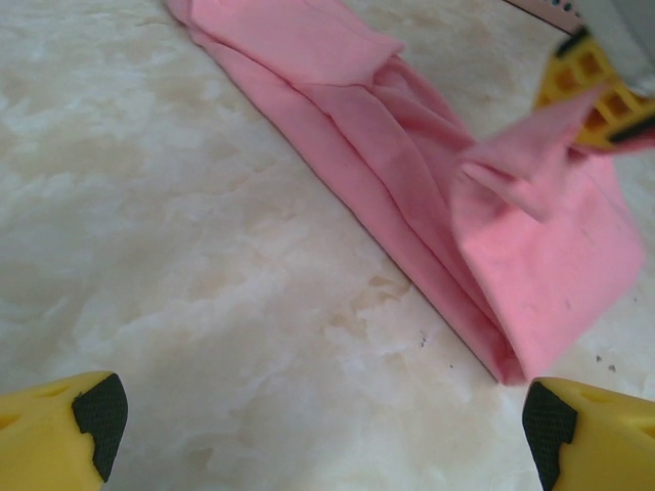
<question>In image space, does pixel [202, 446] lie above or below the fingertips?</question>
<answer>below</answer>
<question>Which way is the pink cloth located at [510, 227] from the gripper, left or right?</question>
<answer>right</answer>
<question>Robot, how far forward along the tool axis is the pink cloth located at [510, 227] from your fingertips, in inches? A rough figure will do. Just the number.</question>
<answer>5</answer>
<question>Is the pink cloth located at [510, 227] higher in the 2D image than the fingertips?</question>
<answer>yes</answer>
